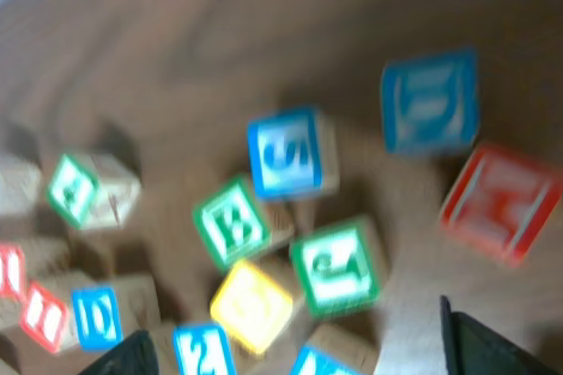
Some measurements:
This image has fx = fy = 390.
[request] After a 13 cm push forward along its pointing axis, is the end effector still shy of the blue-faced cube at (430, 109)?
(A) Yes (B) No
[reply] (B) No
[request] What's the gripper-frame vertical offset between the gripper's line and the blue-faced cube at (430, 109)?
(A) 4.8 cm down (B) 4.8 cm up
[reply] (B) 4.8 cm up
[request] Fingertips to the wooden cube at (243, 225): how far?
(A) 0.8 cm (B) 3.6 cm (C) 1.6 cm (D) 7.9 cm
[reply] (D) 7.9 cm
[request] How far ahead of the fingertips is the blue block at (201, 342), measured along the gripper's pointing direction?
(A) 14.9 cm (B) 4.2 cm (C) 9.8 cm (D) 6.4 cm
[reply] (D) 6.4 cm
[request] How far apart are the jaw tips and the yellow cube at (258, 300)?
(A) 12.9 cm (B) 7.1 cm (C) 23.5 cm
[reply] (B) 7.1 cm
